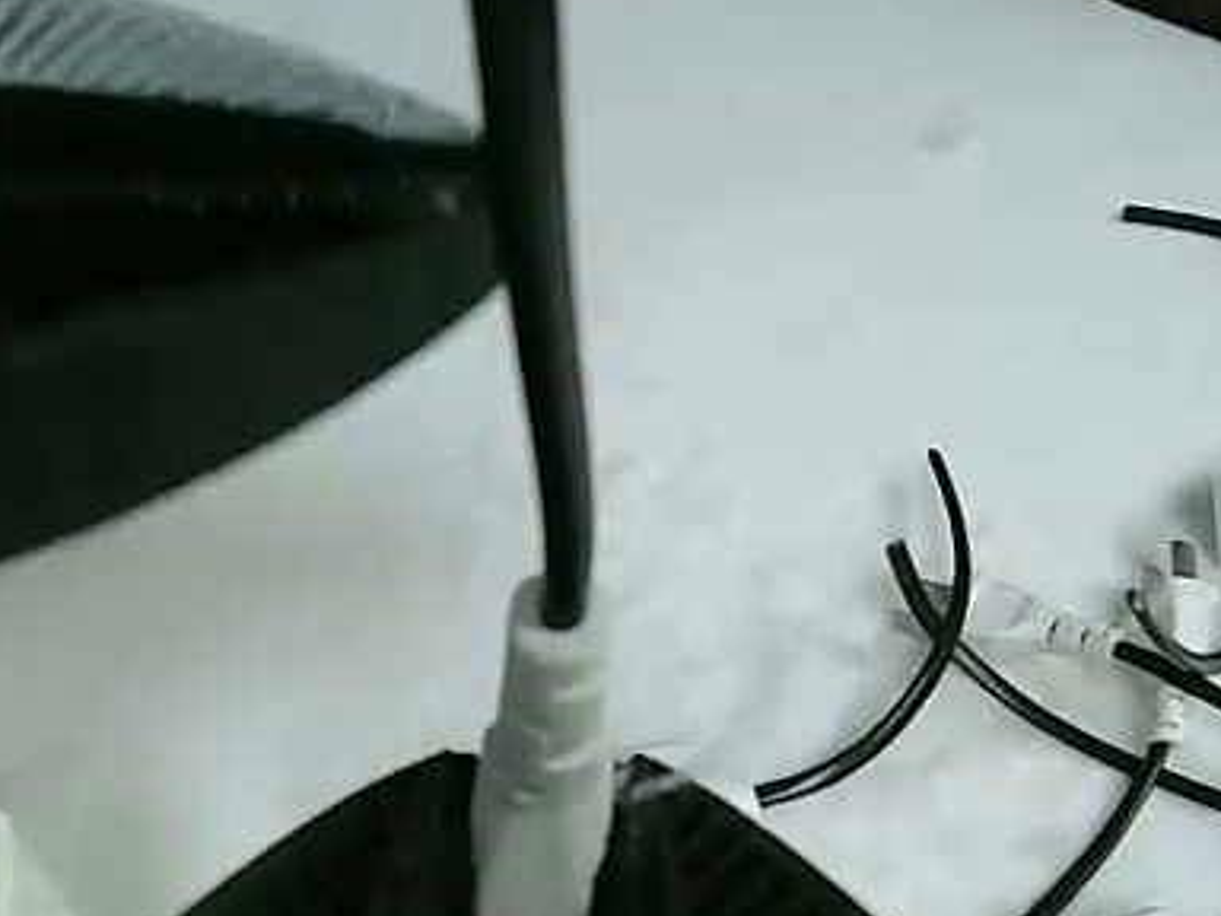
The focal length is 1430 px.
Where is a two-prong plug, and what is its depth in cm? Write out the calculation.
Position in the image: (538, 723)
Endpoints: (472, 808), (607, 830)
Size in the image = sqrt((607 - 472)**2 + (830 - 808)**2) = 137 px
Physical size ~ 1.1 cm
Depth = focal length * physical size / size in the image = 1430 * 1.1 / 137 = 11.5 cm
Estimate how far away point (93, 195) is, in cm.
13.3
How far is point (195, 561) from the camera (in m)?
0.388
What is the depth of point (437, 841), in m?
0.115
